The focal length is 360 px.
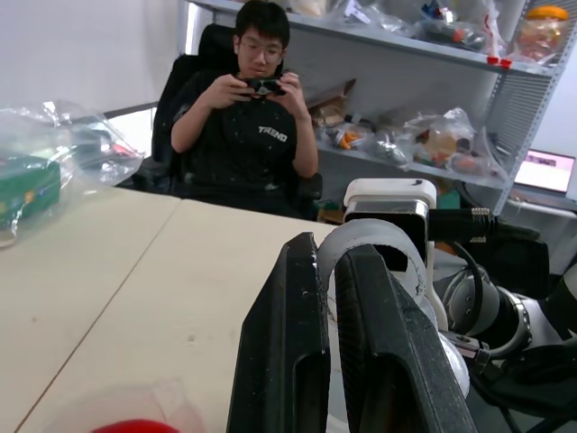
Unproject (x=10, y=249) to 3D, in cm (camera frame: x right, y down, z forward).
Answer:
(-34.3, 3.7, 43.1)

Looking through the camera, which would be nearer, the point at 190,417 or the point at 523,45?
the point at 190,417

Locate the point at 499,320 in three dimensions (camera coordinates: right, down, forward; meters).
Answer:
(0.177, 0.086, 0.298)

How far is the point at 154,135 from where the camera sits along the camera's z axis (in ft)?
3.50

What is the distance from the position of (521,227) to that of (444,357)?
0.477ft

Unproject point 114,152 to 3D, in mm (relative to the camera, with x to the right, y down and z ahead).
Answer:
(-297, -114, 599)

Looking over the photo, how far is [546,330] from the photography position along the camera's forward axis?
1.014 ft

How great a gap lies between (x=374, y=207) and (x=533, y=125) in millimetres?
1466

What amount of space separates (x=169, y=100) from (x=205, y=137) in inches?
6.00

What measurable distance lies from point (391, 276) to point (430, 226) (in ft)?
0.34

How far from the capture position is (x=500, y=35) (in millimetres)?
1354

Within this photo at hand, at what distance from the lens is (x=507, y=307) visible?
0.970 feet

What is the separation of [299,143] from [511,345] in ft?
2.90

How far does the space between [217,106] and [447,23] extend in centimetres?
88.2

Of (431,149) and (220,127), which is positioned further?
(431,149)

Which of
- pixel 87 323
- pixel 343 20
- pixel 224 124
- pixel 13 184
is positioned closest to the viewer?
pixel 87 323

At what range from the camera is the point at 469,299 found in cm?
27.1

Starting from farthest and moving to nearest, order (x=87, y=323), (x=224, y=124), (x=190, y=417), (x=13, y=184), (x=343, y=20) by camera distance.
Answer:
1. (x=343, y=20)
2. (x=224, y=124)
3. (x=13, y=184)
4. (x=87, y=323)
5. (x=190, y=417)

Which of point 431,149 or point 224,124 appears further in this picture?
point 431,149

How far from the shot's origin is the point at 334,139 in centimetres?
146.2

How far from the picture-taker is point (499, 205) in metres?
1.44

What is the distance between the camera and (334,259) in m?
0.09

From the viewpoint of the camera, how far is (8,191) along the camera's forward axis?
0.43 metres
